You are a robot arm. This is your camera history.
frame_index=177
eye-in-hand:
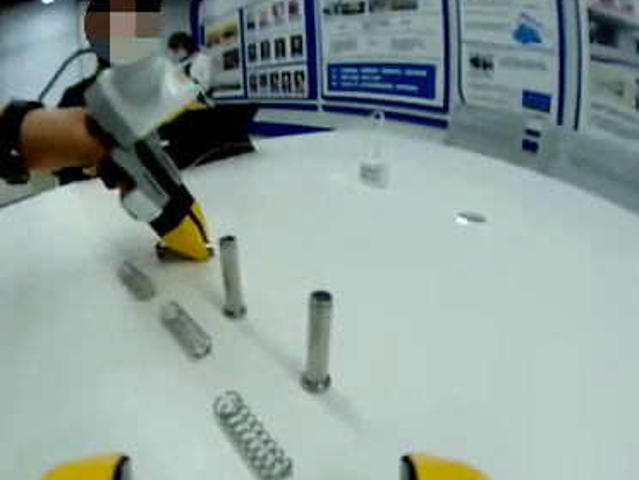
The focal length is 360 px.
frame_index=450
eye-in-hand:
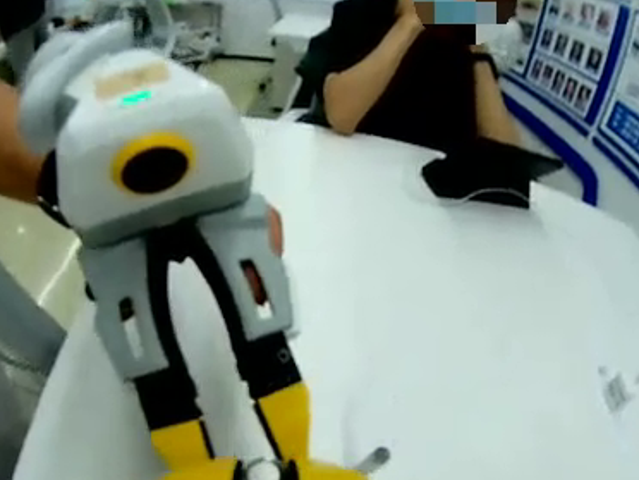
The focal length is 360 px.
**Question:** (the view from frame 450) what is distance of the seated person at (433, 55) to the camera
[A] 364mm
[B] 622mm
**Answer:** [B] 622mm

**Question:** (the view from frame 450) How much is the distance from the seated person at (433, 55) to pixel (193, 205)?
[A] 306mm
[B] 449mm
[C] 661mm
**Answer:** [C] 661mm

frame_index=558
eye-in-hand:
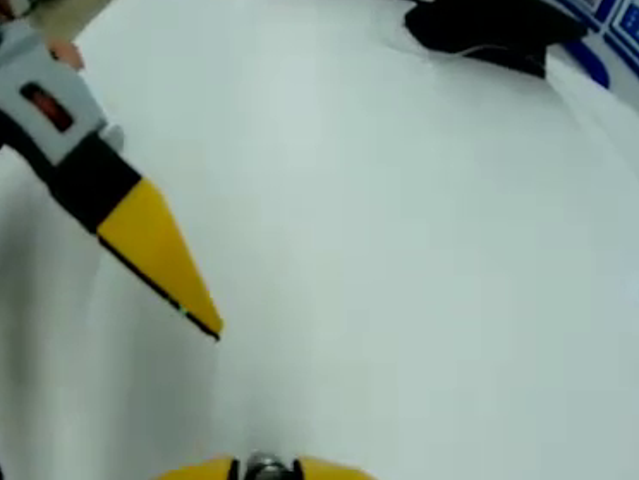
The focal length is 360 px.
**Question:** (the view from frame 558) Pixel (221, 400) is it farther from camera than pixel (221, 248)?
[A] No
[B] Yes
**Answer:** [A] No

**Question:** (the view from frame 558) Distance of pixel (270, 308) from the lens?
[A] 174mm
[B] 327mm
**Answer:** [A] 174mm

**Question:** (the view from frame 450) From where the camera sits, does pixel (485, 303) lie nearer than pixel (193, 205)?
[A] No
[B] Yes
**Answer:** [A] No

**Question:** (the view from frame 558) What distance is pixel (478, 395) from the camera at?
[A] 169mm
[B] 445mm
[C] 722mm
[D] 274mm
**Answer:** [A] 169mm

